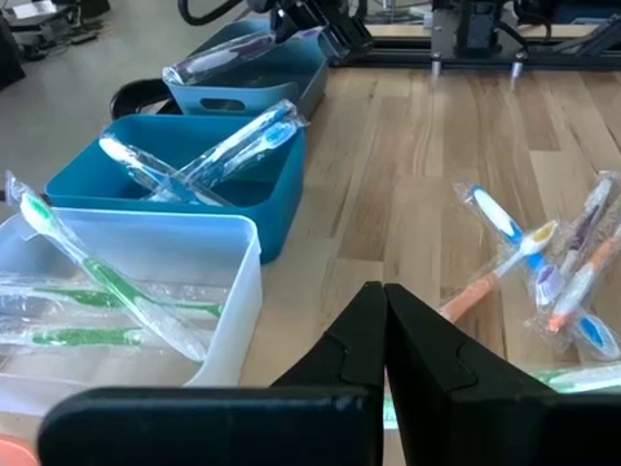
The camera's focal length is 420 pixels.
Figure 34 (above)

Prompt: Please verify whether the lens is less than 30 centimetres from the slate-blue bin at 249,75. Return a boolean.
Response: False

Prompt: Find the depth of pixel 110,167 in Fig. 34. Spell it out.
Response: Forty centimetres.

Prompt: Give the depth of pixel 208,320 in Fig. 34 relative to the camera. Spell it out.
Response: Thirty centimetres.

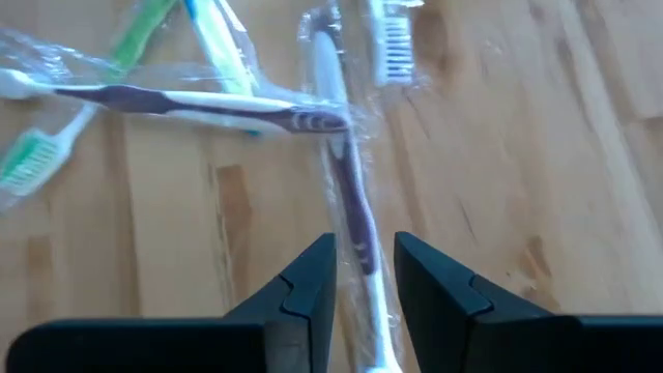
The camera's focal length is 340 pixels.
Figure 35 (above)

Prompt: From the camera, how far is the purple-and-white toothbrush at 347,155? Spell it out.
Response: Fourteen centimetres.

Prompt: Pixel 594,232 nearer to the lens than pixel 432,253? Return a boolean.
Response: False

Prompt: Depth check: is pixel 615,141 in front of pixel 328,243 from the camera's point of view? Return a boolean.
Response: False

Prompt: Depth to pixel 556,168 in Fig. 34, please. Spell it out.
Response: Thirty-nine centimetres.

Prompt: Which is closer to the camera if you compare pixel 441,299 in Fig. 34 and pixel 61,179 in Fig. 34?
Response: Pixel 441,299 in Fig. 34.

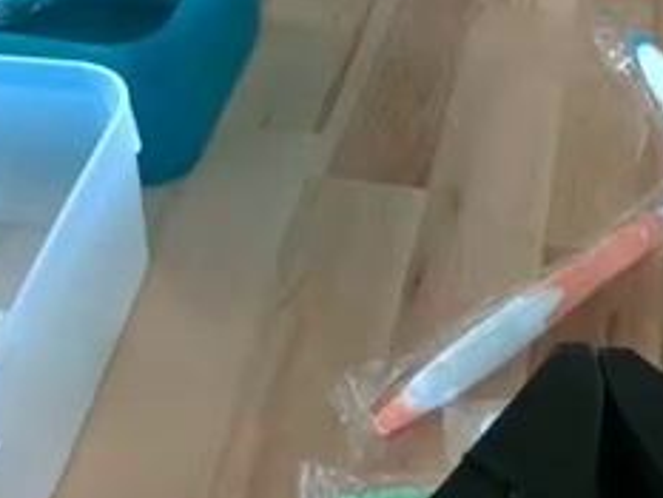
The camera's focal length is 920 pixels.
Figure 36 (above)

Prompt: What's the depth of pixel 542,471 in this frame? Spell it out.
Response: Seven centimetres.

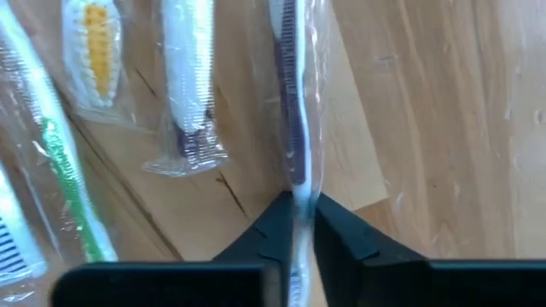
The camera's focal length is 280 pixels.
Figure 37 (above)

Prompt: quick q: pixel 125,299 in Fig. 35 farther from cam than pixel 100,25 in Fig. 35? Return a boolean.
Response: False

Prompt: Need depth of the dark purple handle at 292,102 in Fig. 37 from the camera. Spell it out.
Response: Eight centimetres.

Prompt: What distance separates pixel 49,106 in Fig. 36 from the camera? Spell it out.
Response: Thirty centimetres.

